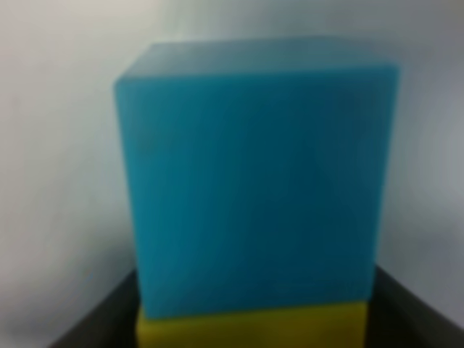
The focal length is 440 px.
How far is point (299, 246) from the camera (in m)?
0.089
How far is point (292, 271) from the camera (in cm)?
9.1
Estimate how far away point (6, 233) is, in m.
0.128
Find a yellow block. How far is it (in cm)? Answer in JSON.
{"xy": [251, 327], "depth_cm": 9.6}
